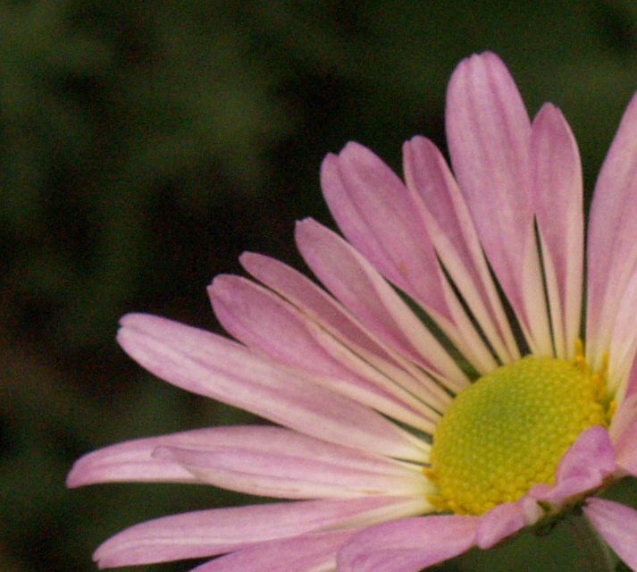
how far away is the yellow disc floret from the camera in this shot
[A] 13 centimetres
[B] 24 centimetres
A
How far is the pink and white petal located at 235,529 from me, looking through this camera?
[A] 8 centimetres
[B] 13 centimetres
B
